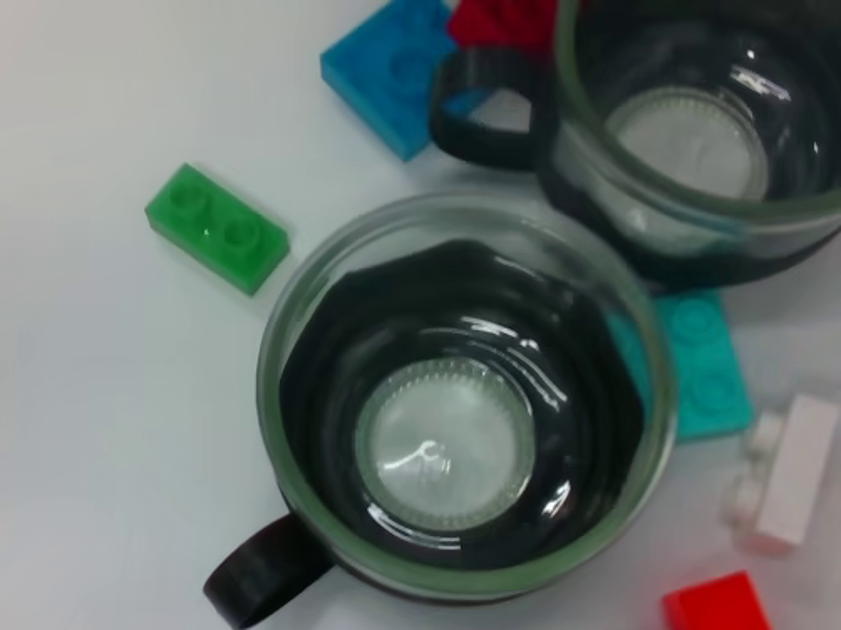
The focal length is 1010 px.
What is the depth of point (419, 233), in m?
0.207
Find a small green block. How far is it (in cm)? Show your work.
Position in the image: (195, 213)
Opposite edges: (161, 189), (273, 268)
Span in pixels = sqrt((273 - 161)^2 + (268 - 189)^2) = 137 px
True span ≈ 3.4 cm
Depth = focal length * true span / span in pixels = 1010 * 3.4 / 137 = 25.1 cm
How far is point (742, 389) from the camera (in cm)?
22.9
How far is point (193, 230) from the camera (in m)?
0.243
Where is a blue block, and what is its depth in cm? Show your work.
Position in the image: (381, 67)
Opposite edges: (358, 115), (445, 31)
Span in pixels = sqrt((445 - 358)^2 + (115 - 31)^2) = 121 px
True span ≈ 3.0 cm
Depth = focal length * true span / span in pixels = 1010 * 3.0 / 121 = 25.0 cm
